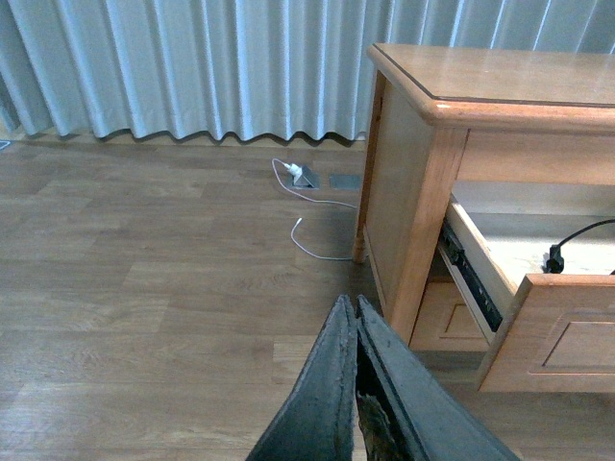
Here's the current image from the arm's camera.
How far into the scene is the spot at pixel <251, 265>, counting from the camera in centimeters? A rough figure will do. about 97 cm
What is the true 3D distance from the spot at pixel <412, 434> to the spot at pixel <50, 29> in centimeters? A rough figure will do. about 179 cm
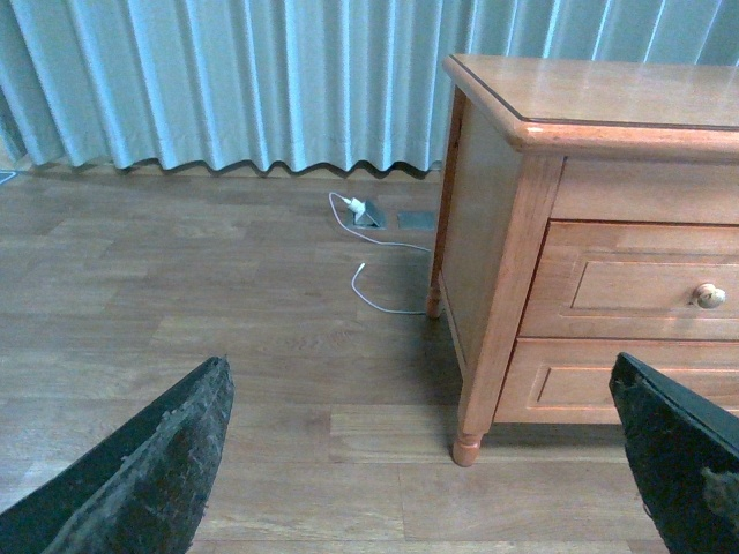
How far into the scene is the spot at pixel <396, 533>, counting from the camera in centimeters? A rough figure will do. about 60 cm
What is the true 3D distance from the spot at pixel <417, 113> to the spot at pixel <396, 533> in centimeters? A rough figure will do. about 129 cm
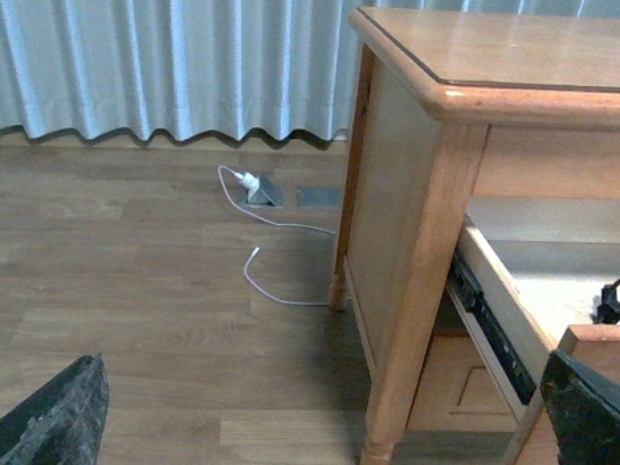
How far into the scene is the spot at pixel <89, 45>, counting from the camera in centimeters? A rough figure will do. about 147 cm
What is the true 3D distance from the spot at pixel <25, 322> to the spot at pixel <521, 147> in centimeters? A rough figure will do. about 84 cm
